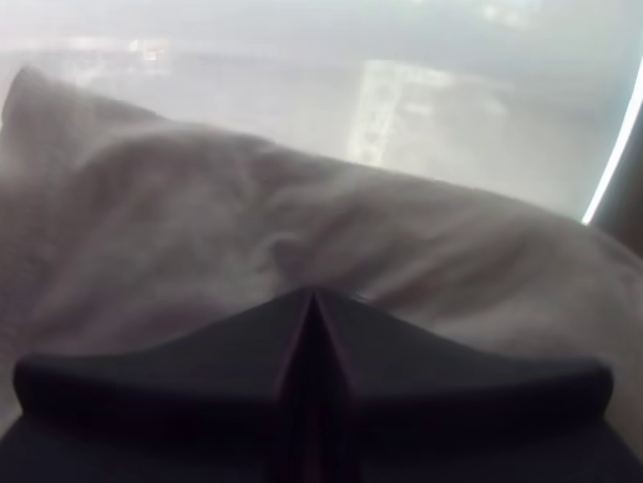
Q1. From the camera's point of view, which is nearer: the spot at pixel 161,8 or the spot at pixel 486,19?
A1. The spot at pixel 161,8.

Q2. depth of the spot at pixel 39,9
Roughly is fine. Spell it out.
A2. Twenty-four centimetres.

Q3. Find the depth of the spot at pixel 398,43. Roughly is fine. Spell it out.
A3. Thirty-one centimetres.

Q4. How much more distant than the spot at pixel 142,38 is the spot at pixel 526,136? Roughly is fine. Spell it out.
A4. Eleven centimetres.

